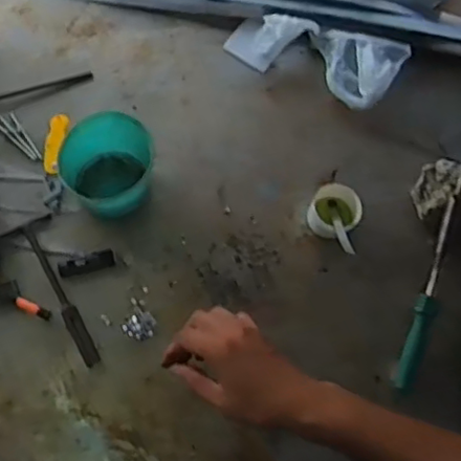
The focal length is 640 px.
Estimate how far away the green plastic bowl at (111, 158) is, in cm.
91.0
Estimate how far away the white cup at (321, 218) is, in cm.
90.4
